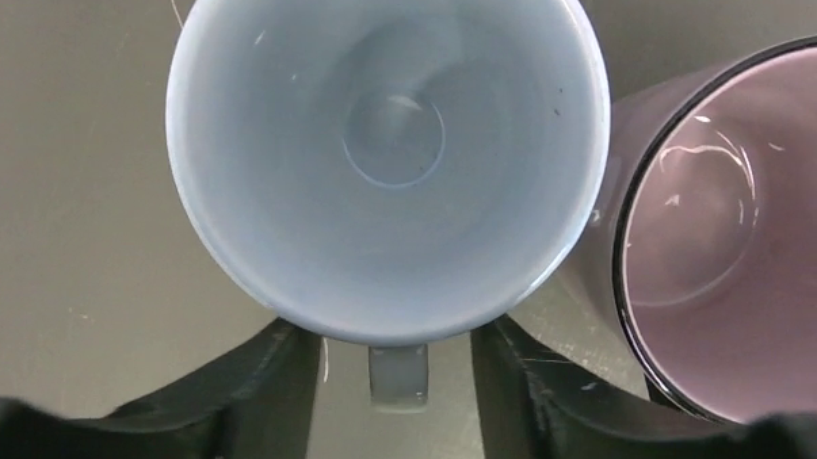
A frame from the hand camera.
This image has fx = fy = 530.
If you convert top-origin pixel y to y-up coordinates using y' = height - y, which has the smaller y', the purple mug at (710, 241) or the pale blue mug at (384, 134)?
the purple mug
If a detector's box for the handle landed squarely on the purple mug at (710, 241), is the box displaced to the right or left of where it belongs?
right
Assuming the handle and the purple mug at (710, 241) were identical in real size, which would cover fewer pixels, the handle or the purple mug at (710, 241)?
the purple mug
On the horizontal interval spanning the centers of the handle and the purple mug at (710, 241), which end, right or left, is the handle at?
left
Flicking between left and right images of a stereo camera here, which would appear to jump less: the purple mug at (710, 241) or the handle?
the purple mug
